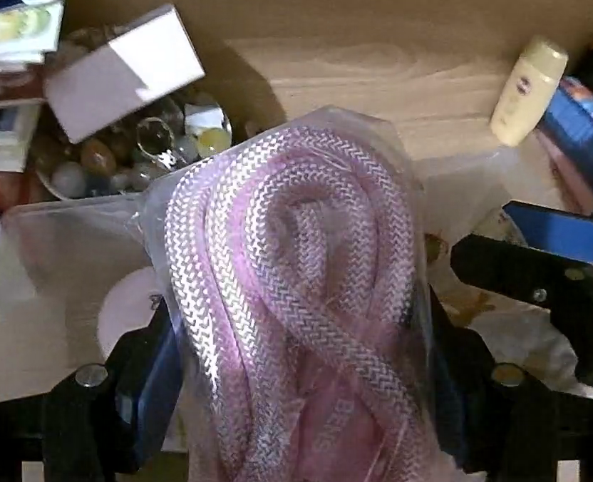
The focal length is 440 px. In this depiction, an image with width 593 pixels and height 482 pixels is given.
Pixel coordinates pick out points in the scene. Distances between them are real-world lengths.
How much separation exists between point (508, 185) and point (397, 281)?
0.28m

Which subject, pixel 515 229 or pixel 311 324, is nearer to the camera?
pixel 311 324

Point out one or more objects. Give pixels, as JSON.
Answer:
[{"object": "bagged pink rope", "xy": [294, 289]}]

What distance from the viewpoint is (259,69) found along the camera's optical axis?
272 millimetres

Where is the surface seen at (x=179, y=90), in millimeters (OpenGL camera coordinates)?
(-64, 80, -222)

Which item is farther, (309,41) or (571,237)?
(309,41)

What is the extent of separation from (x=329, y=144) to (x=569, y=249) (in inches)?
4.82

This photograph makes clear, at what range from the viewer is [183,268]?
10.0 centimetres

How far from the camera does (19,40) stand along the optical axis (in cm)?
11.7

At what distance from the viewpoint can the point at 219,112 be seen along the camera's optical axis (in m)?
0.23

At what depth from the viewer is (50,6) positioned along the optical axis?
133 mm

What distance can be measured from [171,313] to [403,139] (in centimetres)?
28.5

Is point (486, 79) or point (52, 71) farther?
point (486, 79)

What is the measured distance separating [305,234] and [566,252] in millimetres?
126

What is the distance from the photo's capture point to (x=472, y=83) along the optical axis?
1.134ft

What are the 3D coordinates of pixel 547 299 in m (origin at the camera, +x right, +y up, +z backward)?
(0.077, -0.020, -0.120)

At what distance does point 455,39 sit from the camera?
0.988 ft

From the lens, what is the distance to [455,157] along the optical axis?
33.8 centimetres
